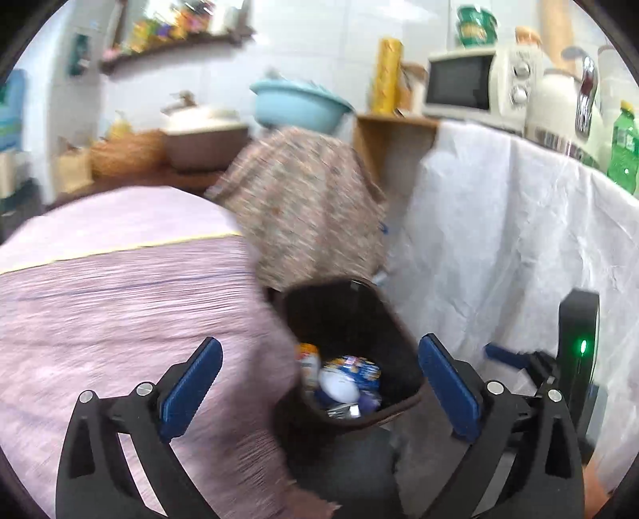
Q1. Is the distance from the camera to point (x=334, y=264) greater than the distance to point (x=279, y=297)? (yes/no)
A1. yes

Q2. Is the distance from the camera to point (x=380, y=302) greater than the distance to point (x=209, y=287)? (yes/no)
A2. yes

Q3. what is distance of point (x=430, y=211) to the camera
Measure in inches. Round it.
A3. 19 inches

